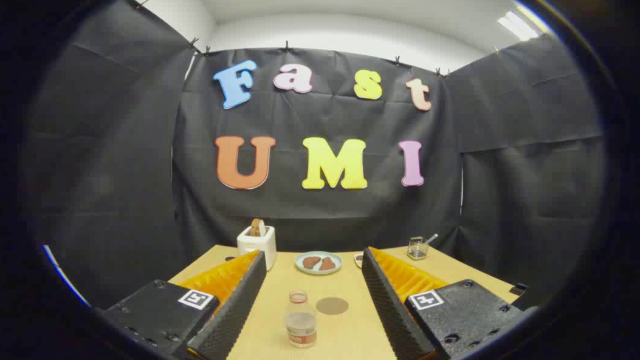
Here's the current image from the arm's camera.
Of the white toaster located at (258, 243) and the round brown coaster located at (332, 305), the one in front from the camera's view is the round brown coaster.
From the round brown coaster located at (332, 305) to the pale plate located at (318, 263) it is 30.5 cm.
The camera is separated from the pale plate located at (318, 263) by 78.2 cm.
